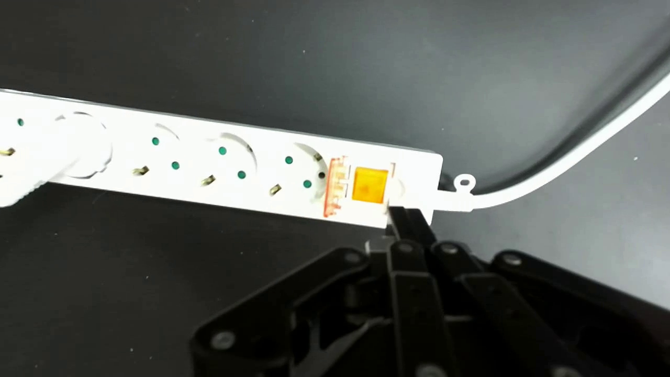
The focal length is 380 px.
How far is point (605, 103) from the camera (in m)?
0.258
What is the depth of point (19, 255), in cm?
27.9
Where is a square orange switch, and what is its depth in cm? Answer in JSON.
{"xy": [370, 185], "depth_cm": 23.0}
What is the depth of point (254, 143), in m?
0.231
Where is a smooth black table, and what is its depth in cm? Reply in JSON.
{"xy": [104, 282], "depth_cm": 28.2}
